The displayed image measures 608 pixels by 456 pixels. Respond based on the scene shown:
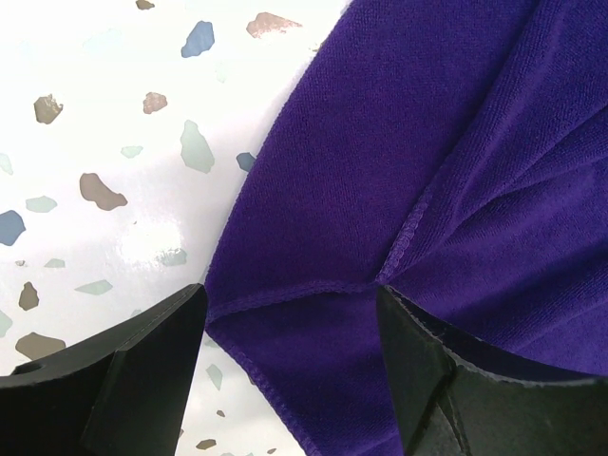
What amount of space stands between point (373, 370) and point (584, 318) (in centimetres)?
11.6

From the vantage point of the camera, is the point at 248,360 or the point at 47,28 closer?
the point at 47,28

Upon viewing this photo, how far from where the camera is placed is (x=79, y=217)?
153mm

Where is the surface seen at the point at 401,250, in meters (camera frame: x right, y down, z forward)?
(0.041, 0.009, 0.166)

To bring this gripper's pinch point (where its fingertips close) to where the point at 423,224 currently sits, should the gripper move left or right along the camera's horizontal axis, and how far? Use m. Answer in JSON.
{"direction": "right", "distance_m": 0.058}

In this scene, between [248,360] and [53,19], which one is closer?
[53,19]

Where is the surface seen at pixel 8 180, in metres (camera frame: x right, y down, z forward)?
(-0.120, -0.020, 0.145)

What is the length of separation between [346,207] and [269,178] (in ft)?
0.12

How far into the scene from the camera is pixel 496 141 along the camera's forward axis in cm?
15.4

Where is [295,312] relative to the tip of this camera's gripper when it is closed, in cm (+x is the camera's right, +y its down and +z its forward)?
(0.1, 1.4, 2.6)

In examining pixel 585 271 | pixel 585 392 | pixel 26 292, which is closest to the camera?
pixel 585 392

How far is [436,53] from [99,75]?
0.435 ft

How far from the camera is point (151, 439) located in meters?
0.10

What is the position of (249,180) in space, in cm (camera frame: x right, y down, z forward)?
(-2.5, -2.0, 15.1)

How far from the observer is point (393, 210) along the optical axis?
0.17 m

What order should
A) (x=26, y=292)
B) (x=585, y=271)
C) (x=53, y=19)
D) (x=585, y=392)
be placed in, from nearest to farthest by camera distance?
(x=585, y=392) → (x=53, y=19) → (x=26, y=292) → (x=585, y=271)

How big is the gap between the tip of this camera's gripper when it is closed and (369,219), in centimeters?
4.8

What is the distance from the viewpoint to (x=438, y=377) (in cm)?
7.9

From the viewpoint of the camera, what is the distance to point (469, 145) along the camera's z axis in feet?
0.51

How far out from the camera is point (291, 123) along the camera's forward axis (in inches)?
5.84

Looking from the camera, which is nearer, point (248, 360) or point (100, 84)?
point (100, 84)

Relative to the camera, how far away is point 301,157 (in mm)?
153

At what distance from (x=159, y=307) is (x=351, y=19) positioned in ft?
0.41

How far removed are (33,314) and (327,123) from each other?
15.3 centimetres

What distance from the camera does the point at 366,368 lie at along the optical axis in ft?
0.61

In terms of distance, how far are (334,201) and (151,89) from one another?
85 mm

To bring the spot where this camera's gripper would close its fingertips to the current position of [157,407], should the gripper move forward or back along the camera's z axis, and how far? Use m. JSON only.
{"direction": "back", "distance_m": 0.049}
